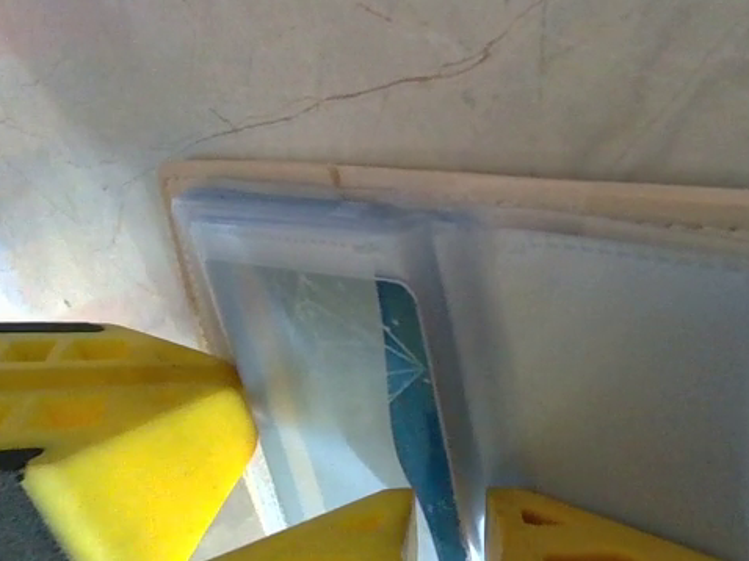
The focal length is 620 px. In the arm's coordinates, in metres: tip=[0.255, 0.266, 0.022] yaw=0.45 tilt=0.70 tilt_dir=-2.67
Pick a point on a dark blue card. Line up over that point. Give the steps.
Dark blue card: pixel (409, 383)
Where the gripper would land: (464, 508)
Error right in the image ≈ -0.011 m
Error up in the image ≈ 0.020 m
Image right, in the arm's axes = (cos(yaw), sin(yaw)) = (cos(0.45), sin(0.45)) = (0.900, 0.435)
Image up, in the arm's axes = (-sin(yaw), cos(yaw)) = (-0.435, 0.900)
Move = error right × image right + error up × image up = -0.011 × (0.900, 0.435) + 0.020 × (-0.435, 0.900) = (-0.019, 0.013) m
Goal = tip + move = (0.255, 0.266) + (-0.019, 0.013) = (0.236, 0.279) m
Distance to move = √((-0.019)² + 0.013²) = 0.023 m
Lined up already (within 0.02 m)? 0.023 ≥ 0.02, so no
